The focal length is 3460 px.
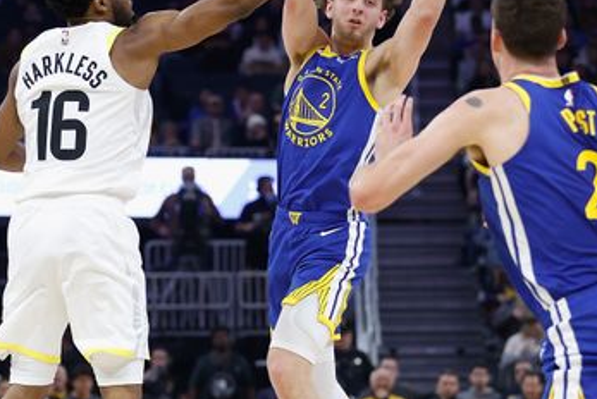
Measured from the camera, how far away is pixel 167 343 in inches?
1436

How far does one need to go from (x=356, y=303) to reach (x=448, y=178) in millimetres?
6299

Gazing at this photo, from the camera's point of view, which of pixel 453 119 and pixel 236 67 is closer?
pixel 453 119

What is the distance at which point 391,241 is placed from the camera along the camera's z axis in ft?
136

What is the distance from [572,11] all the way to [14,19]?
24.1 ft

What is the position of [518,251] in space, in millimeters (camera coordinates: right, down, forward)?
(633, 151, 9934)

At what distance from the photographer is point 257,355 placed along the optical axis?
119 ft

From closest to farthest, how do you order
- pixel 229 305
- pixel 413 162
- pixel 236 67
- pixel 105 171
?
pixel 413 162 < pixel 105 171 < pixel 229 305 < pixel 236 67

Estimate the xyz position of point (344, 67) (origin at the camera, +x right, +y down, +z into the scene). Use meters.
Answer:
(0.18, -0.52, 13.76)

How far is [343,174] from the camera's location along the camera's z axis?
13661 millimetres

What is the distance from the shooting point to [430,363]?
38.7 meters

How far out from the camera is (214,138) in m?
40.3

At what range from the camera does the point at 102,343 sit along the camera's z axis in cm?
1269

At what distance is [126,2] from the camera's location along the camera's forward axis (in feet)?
44.0

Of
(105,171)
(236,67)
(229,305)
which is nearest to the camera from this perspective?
(105,171)

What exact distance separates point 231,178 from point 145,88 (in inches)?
1031

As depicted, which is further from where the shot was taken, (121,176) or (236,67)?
(236,67)

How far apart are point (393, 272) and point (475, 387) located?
9394 mm

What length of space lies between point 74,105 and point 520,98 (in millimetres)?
3244

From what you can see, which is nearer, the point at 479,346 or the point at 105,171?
the point at 105,171

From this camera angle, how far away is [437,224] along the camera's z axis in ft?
138

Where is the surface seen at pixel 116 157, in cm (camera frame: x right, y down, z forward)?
(-68, -16, 1283)

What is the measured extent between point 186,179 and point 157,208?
77.4 inches
